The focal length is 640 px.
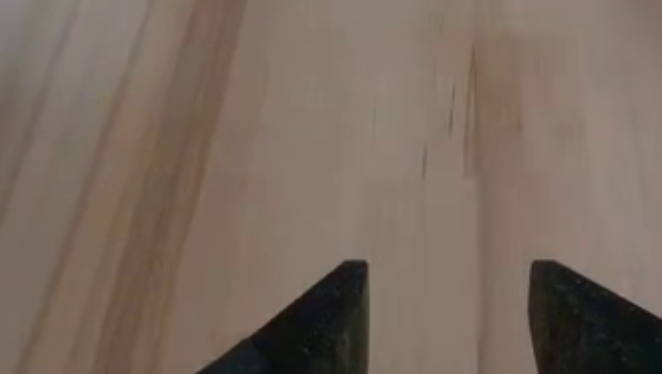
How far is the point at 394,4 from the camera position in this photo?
1.008 ft

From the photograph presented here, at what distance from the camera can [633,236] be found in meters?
0.229

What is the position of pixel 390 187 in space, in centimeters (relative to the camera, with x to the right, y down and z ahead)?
(2.4, 0.0, 25.7)

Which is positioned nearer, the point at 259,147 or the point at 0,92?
the point at 259,147

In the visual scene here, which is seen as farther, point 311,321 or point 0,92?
point 0,92

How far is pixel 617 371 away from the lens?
0.230 feet

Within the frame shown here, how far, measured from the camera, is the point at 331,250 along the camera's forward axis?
0.248 m

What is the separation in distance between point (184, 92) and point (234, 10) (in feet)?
0.171

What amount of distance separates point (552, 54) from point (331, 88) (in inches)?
3.94

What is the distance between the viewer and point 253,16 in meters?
0.318

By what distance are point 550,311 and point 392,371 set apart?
13.8 centimetres

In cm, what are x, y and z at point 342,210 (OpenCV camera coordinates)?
(0.5, 0.9, 25.5)

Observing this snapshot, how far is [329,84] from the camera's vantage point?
0.289 meters

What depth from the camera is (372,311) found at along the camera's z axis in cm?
23.3

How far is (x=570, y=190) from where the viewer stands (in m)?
0.242

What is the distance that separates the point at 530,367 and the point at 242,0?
221 mm

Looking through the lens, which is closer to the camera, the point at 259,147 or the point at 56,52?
the point at 259,147

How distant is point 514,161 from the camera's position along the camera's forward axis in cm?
25.3

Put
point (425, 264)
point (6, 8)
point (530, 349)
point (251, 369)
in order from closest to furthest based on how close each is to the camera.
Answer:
point (251, 369) < point (530, 349) < point (425, 264) < point (6, 8)

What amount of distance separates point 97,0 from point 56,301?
0.536 ft

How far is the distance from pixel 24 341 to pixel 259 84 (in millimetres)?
139

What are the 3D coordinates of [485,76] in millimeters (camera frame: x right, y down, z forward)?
(68, -49, 277)

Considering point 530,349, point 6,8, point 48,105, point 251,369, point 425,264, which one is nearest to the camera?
point 251,369
